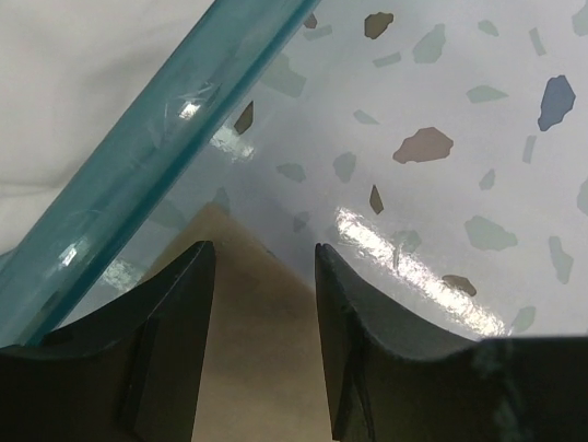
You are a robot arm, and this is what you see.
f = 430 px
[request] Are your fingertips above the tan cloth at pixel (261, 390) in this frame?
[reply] Yes.
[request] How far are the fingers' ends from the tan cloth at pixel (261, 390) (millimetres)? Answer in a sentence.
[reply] The distance from the fingertips to the tan cloth at pixel (261, 390) is 55 millimetres.
